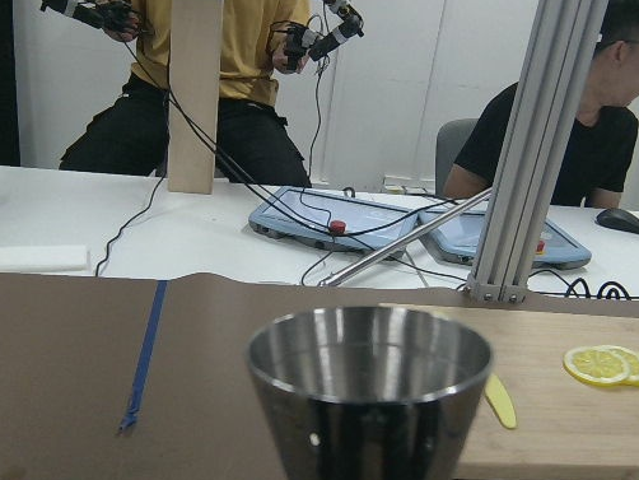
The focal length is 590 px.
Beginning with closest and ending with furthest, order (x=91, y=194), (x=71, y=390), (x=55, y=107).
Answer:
(x=71, y=390) < (x=91, y=194) < (x=55, y=107)

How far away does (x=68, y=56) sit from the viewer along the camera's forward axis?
7.454 ft

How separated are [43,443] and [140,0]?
4.787 feet

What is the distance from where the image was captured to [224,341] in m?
0.575

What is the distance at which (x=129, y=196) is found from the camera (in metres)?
1.195

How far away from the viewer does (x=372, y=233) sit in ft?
3.522

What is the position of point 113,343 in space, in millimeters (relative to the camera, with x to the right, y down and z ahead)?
(-192, 96, 552)

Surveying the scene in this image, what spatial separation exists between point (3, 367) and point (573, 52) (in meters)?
0.614

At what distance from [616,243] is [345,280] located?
27.25 inches

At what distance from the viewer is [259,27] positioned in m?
1.611

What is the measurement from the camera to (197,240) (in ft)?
3.407

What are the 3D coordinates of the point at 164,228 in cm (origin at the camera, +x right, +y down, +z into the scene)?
(-28.0, -2.1, 106.9)

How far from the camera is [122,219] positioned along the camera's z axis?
42.62 inches

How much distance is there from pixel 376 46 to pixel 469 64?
42.0 centimetres

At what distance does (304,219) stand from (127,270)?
337 mm

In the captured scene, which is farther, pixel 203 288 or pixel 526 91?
pixel 203 288

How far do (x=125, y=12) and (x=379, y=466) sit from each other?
1.482m

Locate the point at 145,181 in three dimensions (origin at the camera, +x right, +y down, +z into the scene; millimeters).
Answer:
(-379, -128, 1289)

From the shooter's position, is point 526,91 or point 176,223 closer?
point 526,91

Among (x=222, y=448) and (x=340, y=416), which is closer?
(x=340, y=416)

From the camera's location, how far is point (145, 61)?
1.593 metres

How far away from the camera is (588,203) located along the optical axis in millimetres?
1528

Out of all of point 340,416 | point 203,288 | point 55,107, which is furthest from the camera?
point 55,107
